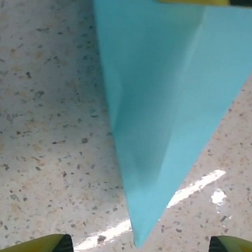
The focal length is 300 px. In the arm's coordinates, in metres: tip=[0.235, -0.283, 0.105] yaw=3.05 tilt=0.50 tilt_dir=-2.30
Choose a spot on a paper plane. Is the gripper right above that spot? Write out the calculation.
Paper plane: pixel (167, 85)
Where the gripper would land: (93, 184)
Error right in the picture: about 0.023 m
Error up in the picture: about 0.053 m
Picture right, in the arm's axes = (cos(yaw), sin(yaw)) = (cos(3.05), sin(3.05)) = (-0.996, 0.091)
Picture up, in the arm's axes = (-sin(yaw), cos(yaw)) = (-0.091, -0.996)
Move = error right * picture right + error up * picture up = 0.023 * (-0.996, 0.091) + 0.053 * (-0.091, -0.996) = (-0.028, -0.051) m
New position = tip + move = (0.235, -0.283) + (-0.028, -0.051) = (0.207, -0.334) m
Distance to move = sqrt((-0.028)^2 + (-0.051)^2) = 0.058 m
Lined up (within 0.02 m)? 0.058 >= 0.02, so no
